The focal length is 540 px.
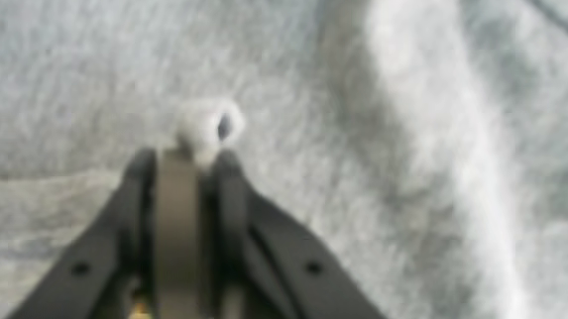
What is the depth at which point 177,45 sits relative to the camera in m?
0.162

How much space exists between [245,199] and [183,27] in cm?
8.2

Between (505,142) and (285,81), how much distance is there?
0.069 m

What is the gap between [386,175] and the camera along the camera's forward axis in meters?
0.167

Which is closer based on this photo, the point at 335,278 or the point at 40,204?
the point at 335,278

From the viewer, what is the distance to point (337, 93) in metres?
0.165

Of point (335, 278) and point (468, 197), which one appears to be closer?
point (335, 278)

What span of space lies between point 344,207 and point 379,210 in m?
0.010

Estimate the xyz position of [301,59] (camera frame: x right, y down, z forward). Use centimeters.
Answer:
(0.4, -2.8, 16.4)

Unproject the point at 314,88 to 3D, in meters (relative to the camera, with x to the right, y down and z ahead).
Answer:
(0.008, -0.020, 0.164)

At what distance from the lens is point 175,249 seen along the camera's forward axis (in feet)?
0.298

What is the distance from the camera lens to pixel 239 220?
9.3 centimetres

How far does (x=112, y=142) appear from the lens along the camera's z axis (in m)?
0.157

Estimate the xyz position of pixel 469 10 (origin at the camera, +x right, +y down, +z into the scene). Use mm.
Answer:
(52, -42, 172)

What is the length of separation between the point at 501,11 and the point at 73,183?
13.4 centimetres

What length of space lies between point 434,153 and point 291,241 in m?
0.092

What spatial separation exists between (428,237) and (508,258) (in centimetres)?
2.7

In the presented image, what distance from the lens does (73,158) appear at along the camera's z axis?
15.5 cm

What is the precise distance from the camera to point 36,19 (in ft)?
0.514

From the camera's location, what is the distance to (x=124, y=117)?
0.518 feet

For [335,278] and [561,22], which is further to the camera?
[561,22]
